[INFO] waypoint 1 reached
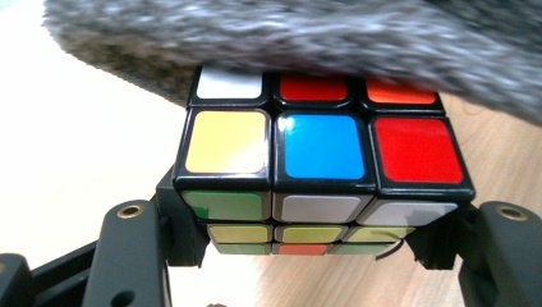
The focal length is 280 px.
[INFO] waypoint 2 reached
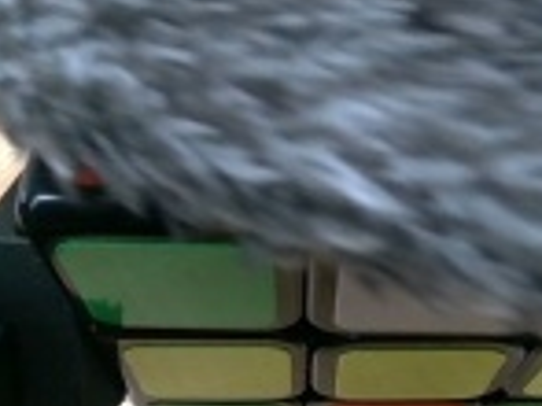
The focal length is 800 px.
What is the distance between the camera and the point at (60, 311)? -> approximately 76 mm
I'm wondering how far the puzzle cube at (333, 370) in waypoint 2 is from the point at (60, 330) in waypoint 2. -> approximately 29 mm
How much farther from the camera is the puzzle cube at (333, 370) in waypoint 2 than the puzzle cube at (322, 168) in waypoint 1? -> 23 mm
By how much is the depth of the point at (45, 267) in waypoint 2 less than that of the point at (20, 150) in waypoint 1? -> 136 mm
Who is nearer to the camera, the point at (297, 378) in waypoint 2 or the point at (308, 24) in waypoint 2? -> the point at (308, 24) in waypoint 2
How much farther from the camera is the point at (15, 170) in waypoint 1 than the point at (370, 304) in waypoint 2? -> 125 mm
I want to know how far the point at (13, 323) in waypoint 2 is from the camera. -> approximately 76 mm
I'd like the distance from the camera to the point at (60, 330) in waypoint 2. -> approximately 76 mm
